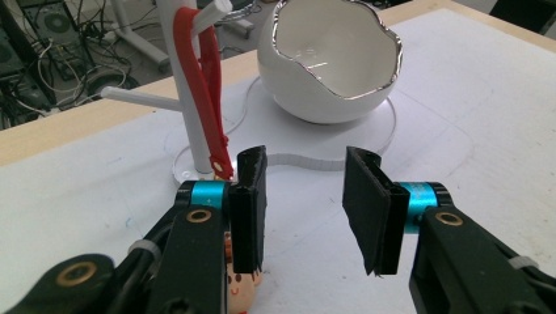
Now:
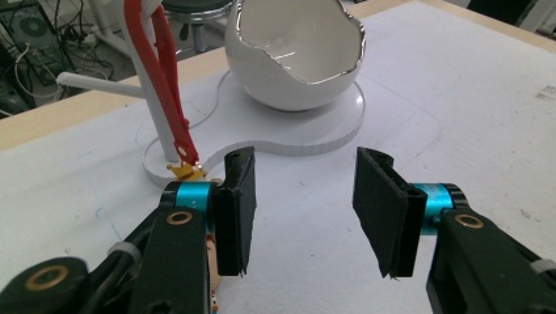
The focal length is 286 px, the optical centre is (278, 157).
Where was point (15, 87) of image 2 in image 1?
[37, 81]
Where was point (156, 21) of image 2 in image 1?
[203, 38]
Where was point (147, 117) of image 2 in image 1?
[175, 124]
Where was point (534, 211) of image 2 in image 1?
out of view
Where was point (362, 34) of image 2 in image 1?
[399, 47]
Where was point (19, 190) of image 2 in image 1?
[51, 195]
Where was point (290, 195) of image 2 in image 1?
[320, 212]
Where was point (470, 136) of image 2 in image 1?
[504, 155]
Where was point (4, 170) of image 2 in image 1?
[37, 174]
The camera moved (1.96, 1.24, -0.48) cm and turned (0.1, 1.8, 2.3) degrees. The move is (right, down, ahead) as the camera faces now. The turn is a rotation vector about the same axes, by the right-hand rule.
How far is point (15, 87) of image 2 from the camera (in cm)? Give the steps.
Same point in image 1: (37, 81)
Lens distortion: small
Corrected for the turn = (37, 81) rotated by (-0.1, -1.8, -2.3) degrees = (18, 90)
Disparity in x = 18 - 15 = 3 px, too small to triangulate
Estimated depth ≈ 118.4 cm
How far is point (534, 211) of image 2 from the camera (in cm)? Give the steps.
Same point in image 1: out of view, so can't triangulate
Estimated depth ≈ 25.5 cm
